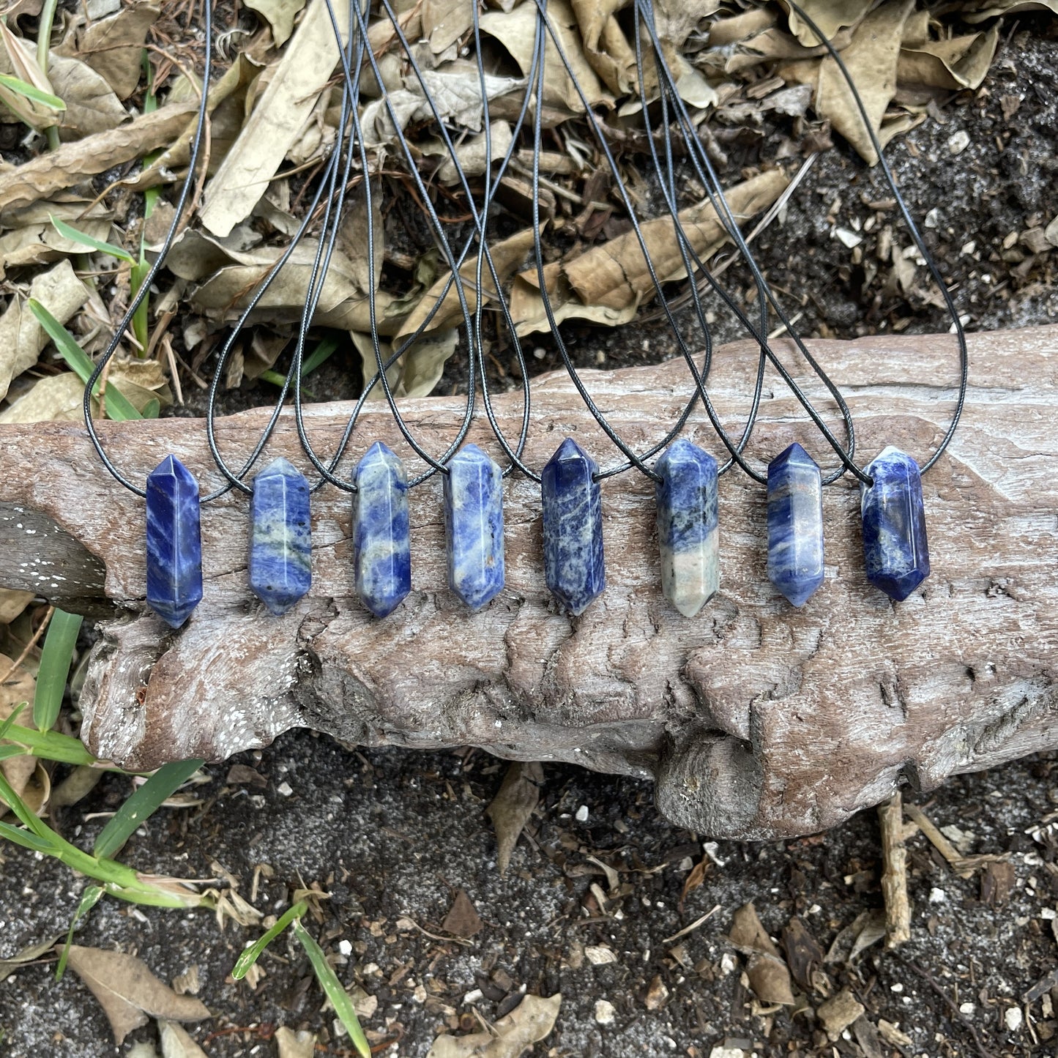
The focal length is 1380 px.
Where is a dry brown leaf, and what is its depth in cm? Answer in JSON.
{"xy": [627, 256], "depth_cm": 32.4}
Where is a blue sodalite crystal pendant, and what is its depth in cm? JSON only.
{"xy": [572, 528], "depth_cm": 25.9}
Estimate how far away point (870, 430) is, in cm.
27.4
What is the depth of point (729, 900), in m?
0.311
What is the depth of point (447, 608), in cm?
26.8
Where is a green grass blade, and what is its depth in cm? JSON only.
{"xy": [81, 363], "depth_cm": 31.0}
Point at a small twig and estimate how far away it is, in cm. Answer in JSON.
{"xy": [895, 873], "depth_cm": 30.9}
